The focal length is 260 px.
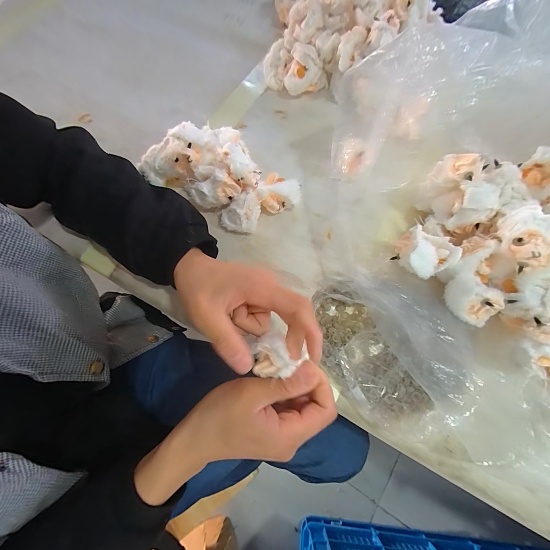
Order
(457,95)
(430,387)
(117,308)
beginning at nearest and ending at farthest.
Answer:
(430,387)
(457,95)
(117,308)

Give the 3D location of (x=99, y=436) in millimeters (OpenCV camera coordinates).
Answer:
(-210, 193, 309)

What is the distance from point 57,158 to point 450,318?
45.0cm

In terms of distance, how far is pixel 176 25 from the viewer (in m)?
0.496

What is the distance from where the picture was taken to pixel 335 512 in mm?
814

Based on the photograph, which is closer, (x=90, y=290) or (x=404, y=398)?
(x=404, y=398)

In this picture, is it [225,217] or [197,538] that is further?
[197,538]

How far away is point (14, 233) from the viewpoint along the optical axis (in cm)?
24.0

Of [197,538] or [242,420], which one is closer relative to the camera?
[242,420]

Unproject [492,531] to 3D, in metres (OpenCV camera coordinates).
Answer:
(0.646, 0.762, 0.766)

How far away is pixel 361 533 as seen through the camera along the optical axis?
0.760 meters

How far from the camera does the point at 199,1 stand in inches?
19.74

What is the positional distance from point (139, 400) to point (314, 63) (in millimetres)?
555

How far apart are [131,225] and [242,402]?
0.202 meters

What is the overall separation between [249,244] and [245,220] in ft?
0.105

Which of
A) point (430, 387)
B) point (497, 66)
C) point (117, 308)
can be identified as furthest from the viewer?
point (117, 308)

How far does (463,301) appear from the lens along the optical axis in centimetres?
26.6

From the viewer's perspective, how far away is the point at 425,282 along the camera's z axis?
298 mm

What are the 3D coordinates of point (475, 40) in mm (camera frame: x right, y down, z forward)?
(201, -235, 259)

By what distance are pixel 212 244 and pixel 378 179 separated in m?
0.248

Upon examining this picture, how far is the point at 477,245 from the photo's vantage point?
273mm

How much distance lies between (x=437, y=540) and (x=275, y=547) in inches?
18.62

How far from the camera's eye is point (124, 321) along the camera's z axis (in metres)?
0.416
